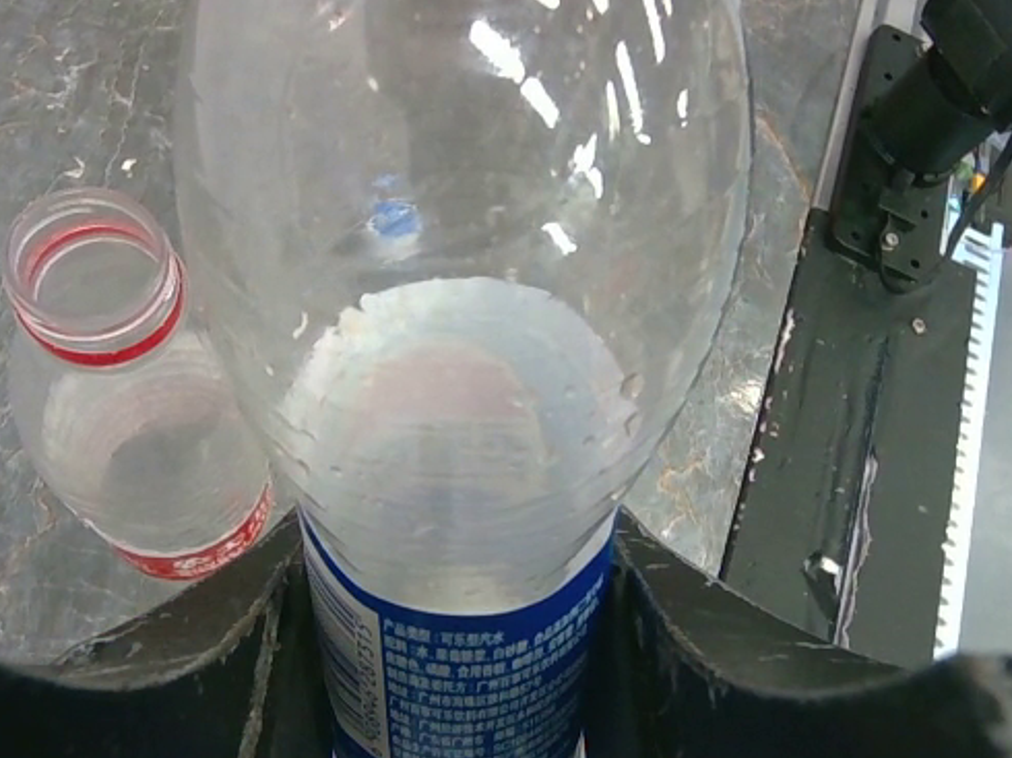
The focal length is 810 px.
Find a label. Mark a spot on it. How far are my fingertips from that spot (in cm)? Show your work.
Where the fingertips would meet: at (462, 502), depth: about 14.9 cm
Label: at (457, 707), depth: about 10.0 cm
Forward = object depth - fingertip depth = 10.0 - 14.9 = -4.9 cm
Right of the fingertips: about 0.0 cm
Down from the fingertips: about 1.9 cm
Straight-line distance = sqrt(forward^2 + right^2 + down^2) = sqrt((-4.9)^2 + 0.0^2 + 1.9^2) = 5.3 cm
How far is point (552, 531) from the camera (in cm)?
9.1
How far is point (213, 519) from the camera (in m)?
0.245
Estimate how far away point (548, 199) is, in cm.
8.6
